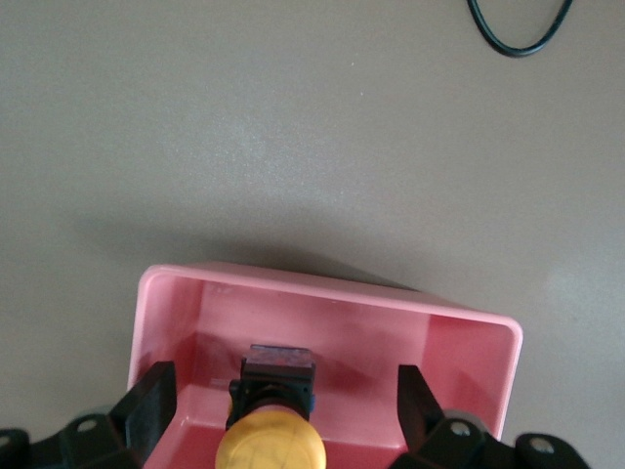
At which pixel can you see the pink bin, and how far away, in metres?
[322, 290], 0.140 metres

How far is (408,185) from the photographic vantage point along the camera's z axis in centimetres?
20.8

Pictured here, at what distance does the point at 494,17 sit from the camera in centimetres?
20.5

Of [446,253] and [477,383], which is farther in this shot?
[446,253]

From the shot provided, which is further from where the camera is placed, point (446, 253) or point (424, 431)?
point (446, 253)

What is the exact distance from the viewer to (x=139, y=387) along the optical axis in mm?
125

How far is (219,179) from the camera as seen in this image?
7.91 inches

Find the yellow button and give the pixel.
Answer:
[271, 445]

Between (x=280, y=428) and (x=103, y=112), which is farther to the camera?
(x=103, y=112)

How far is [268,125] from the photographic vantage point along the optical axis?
20.1 centimetres

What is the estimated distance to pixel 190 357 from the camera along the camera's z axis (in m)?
0.200

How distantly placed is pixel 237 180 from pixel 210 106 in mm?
41

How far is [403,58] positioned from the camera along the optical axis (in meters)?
0.203

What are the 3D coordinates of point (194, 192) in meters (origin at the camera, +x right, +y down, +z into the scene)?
(-0.064, -0.023, 0.200)

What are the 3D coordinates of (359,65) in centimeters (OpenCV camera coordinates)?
(2.4, -9.1, 20.2)

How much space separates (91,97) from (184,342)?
5.29 inches

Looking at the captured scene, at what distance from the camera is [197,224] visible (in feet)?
0.661

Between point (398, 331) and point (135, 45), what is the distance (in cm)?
20.7

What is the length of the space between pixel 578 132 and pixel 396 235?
12.0 cm
